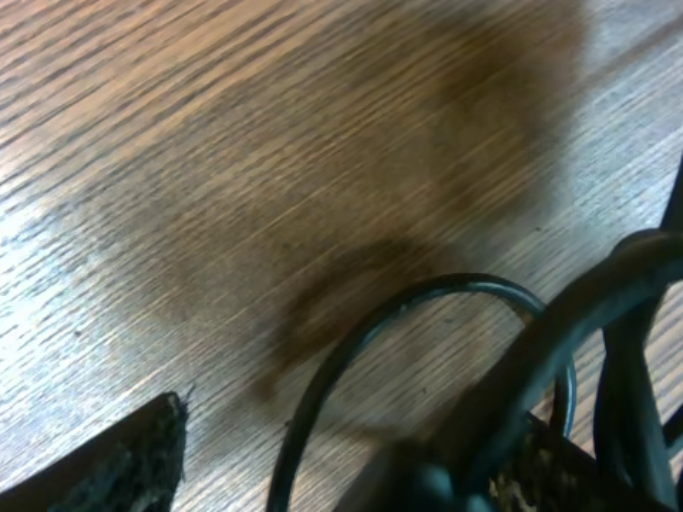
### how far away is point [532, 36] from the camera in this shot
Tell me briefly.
Its depth is about 12.8 cm.

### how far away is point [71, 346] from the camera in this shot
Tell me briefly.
Its depth is about 10.9 cm.

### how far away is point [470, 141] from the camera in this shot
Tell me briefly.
Its depth is about 12.9 cm.

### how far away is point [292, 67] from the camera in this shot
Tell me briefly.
Its depth is about 11.1 cm.

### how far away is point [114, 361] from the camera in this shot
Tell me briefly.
Its depth is about 11.3 cm.

